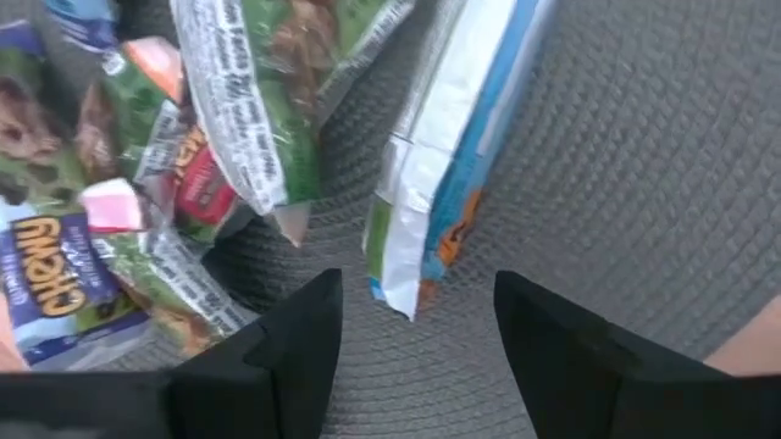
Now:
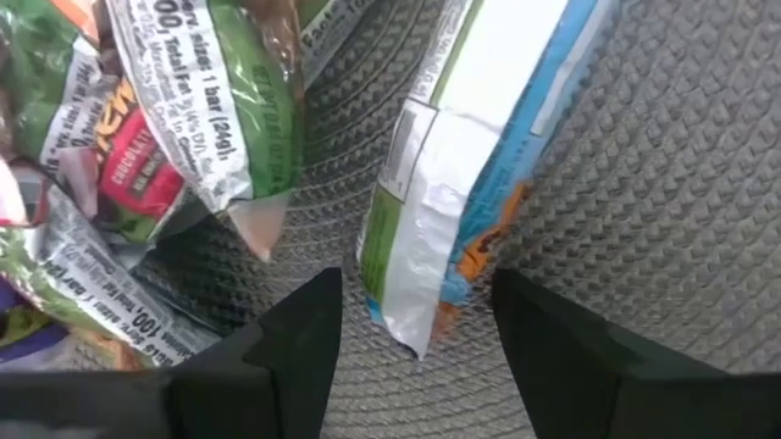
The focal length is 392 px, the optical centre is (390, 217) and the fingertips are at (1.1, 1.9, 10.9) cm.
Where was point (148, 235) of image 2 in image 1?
[209, 237]
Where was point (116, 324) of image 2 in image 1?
[194, 300]
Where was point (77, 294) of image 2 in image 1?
[170, 278]
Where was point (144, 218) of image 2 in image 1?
[206, 224]
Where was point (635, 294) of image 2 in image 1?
[571, 271]
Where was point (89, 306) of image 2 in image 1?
[177, 287]
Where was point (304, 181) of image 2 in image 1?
[320, 194]
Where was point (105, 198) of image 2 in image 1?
[180, 210]
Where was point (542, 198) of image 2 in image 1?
[496, 200]
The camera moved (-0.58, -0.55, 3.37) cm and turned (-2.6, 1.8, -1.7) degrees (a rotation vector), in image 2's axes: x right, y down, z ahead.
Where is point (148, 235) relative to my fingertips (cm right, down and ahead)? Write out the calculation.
Same point in image 1: (209, 237)
Lens distortion: small
Without the rotation = (209, 237) rotated by (2.6, -1.8, 1.7) degrees = (194, 214)
Shift in x = 194 - 148 = 46 px
Pixels from centre = 194 - 390 = -196 px
Depth = (focal length · move right - pixels from centre · move ahead) / shift = (392 · (-0.58) - (-196) · 3.37) / 46 = (-227.36 - (-660.52)) / 46 = 433.16 / 46 = 9.4 cm
Right of the camera = (x - centre x) · depth / focal length = (148 - 390) · 9.4 / 392 = -5.8 cm
Down from the camera = (y - centre y) · depth / focal length = (235 - 217) · 9.4 / 392 = 0.4 cm
From the fingertips = (right, down, depth) - fingertips = (-5.8, 0.4, 9.4) - (1.1, 1.9, 10.9) = (-6.9, -1.5, -1.5) cm
Would closing now pinch that exact spot? no
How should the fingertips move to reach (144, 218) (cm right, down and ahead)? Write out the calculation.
Same point in image 1: (206, 224)
Lens distortion: small
Without the rotation = (206, 224) rotated by (2.6, -1.8, 1.7) degrees = (191, 200)
Shift in x = 191 - 144 = 47 px
Pixels from centre = 191 - 390 = -199 px
Depth = (focal length · move right - pixels from centre · move ahead) / shift = (392 · (-0.58) - (-199) · 3.37) / 47 = (-227.36 - (-670.63)) / 47 = 443.27 / 47 = 9.4 cm
Right of the camera = (x - centre x) · depth / focal length = (144 - 390) · 9.4 / 392 = -5.9 cm
Down from the camera = (y - centre y) · depth / focal length = (218 - 217) · 9.4 / 392 = 0.0 cm
From the fingertips = (right, down, depth) - fingertips = (-5.9, 0.0, 9.4) - (1.1, 1.9, 10.9) = (-7.0, -1.9, -1.5) cm
Would closing now pinch that exact spot? no
